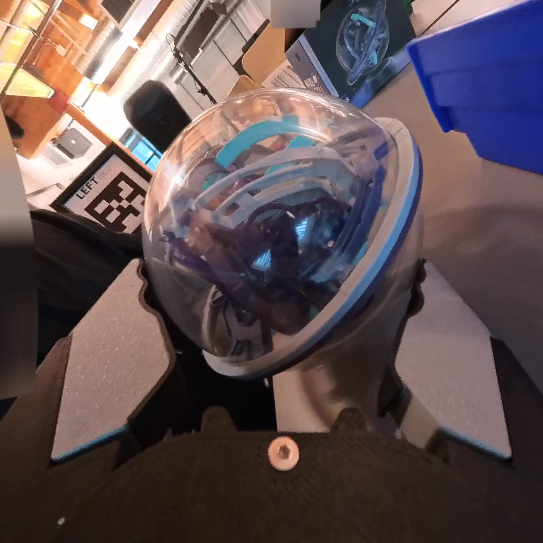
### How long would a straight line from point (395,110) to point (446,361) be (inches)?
17.2 inches

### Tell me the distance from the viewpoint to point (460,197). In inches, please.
7.6 inches

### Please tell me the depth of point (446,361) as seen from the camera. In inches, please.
2.8 inches

